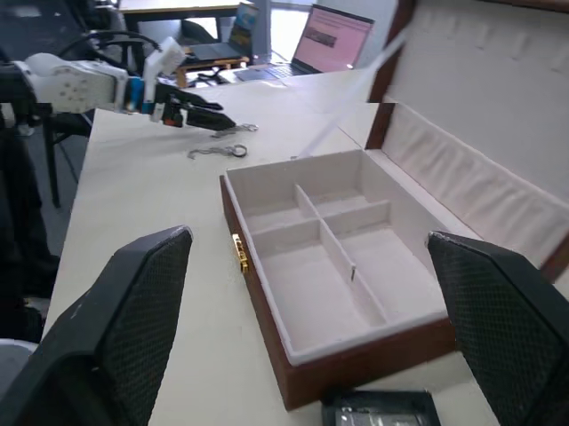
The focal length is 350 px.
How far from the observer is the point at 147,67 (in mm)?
463

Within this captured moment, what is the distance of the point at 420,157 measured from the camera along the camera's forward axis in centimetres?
33.9

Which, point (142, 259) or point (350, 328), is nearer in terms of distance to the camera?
point (142, 259)

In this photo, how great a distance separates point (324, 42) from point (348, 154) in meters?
0.912

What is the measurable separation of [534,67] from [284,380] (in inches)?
10.42

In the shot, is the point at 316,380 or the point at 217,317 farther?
the point at 217,317

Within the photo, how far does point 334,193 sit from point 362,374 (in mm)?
227

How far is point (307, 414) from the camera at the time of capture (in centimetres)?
22.7

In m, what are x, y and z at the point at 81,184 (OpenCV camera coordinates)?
(-0.259, -0.040, 0.445)

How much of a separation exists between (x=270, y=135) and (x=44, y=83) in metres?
0.295

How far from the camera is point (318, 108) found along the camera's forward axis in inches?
24.45

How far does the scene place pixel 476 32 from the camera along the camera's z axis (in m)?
0.272

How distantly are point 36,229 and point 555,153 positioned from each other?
1.083 m

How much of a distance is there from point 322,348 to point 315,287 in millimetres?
102

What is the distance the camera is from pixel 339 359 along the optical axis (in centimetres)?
20.9

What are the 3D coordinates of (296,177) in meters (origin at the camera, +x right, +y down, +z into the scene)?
(0.016, -0.041, 0.386)

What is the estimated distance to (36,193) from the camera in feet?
2.965

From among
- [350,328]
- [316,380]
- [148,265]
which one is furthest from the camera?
[350,328]

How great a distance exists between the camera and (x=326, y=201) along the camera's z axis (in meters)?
0.403

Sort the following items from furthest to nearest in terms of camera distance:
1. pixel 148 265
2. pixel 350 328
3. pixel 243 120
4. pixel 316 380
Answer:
1. pixel 243 120
2. pixel 350 328
3. pixel 316 380
4. pixel 148 265

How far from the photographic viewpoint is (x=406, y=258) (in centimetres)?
32.9

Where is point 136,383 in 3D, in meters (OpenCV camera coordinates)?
(-0.028, 0.032, 0.066)

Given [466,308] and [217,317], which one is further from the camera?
[217,317]
